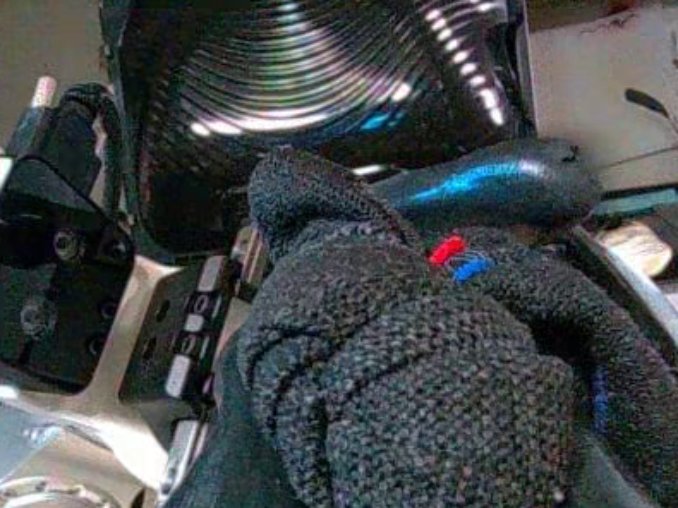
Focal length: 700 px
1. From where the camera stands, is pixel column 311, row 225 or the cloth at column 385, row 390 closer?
The cloth at column 385, row 390 is closer to the camera.
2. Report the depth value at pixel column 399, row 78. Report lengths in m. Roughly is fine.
0.73 m, roughly.
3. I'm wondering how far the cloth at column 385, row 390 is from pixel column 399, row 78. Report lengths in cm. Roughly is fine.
I'd say 70 cm.
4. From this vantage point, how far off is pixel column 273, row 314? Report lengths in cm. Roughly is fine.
It's about 7 cm away.
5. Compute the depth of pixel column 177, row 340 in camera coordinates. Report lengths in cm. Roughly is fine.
17 cm.
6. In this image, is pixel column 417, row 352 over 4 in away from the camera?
No
